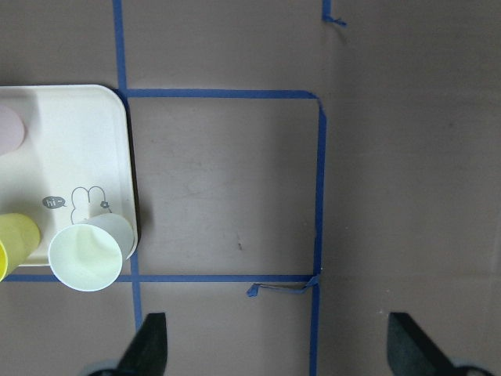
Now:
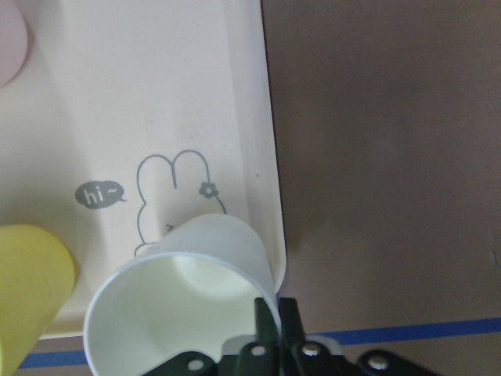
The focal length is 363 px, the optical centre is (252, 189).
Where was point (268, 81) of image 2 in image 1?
[134, 159]
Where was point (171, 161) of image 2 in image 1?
[88, 190]
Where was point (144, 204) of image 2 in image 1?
[74, 208]
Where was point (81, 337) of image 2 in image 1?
[41, 268]
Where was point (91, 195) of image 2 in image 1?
[49, 202]
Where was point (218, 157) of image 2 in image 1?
[109, 190]
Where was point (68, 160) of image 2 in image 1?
[40, 185]
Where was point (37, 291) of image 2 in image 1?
[22, 243]
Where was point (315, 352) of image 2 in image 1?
on the gripper
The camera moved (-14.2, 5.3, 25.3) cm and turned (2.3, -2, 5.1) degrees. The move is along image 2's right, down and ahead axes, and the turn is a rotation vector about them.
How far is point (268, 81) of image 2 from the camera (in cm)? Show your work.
In image 1: (134, 159)
Lens distortion: small
Corrected for the turn = (134, 159) rotated by (-2.3, 2, -5.1) degrees = (147, 184)
Disparity in x = 147 - 268 = -121 px
Pixels from centre = 147 - 252 = -105 px
Depth = (focal length * move right - pixels from centre * move ahead) / disparity = (363 * (-14.2) - (-105) * 25.3) / (-121) = (-5154.6 - (-2656.5)) / (-121) = -2498.1 / (-121) = 20.6 cm
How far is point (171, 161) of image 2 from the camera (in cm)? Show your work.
In image 1: (88, 190)
Lens distortion: small
Corrected for the turn = (88, 190) rotated by (-2.3, 2, -5.1) degrees = (104, 218)
Disparity in x = 104 - 171 = -67 px
Pixels from centre = 104 - 252 = -148 px
Depth = (focal length * move right - pixels from centre * move ahead) / disparity = (363 * (-14.2) - (-148) * 25.3) / (-67) = (-5154.6 - (-3744.4)) / (-67) = -1410.2 / (-67) = 21.0 cm
